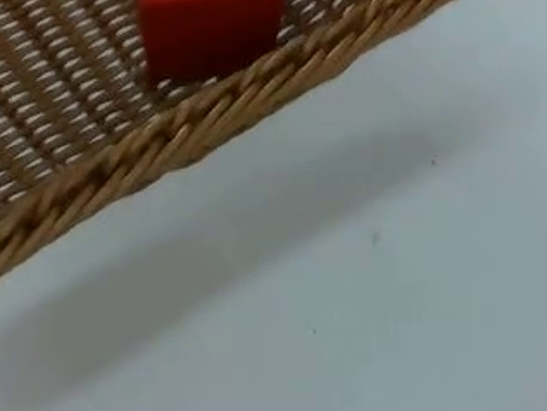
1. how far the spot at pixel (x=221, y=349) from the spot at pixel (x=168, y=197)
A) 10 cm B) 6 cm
A)
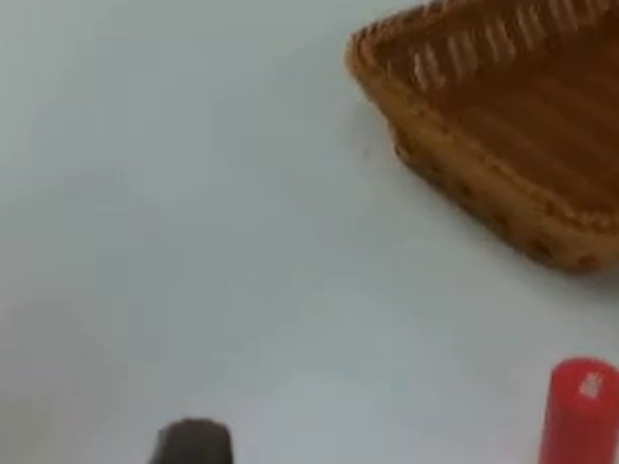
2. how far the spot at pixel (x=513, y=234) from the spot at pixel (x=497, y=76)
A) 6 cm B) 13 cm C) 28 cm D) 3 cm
B)
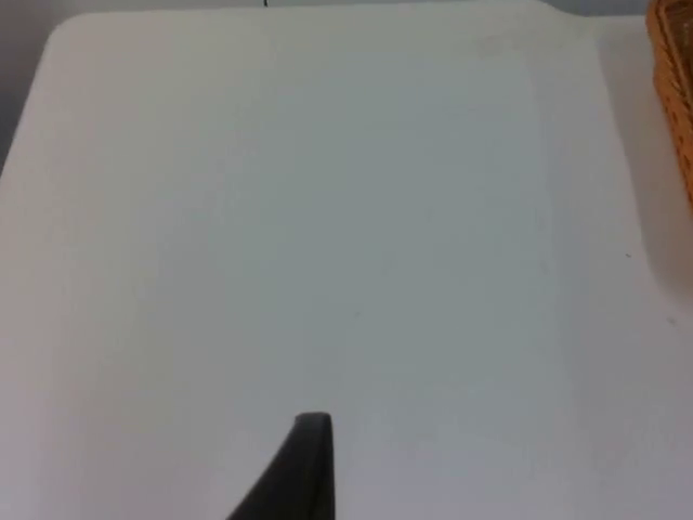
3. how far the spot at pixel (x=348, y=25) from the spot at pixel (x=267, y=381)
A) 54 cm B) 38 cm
B)
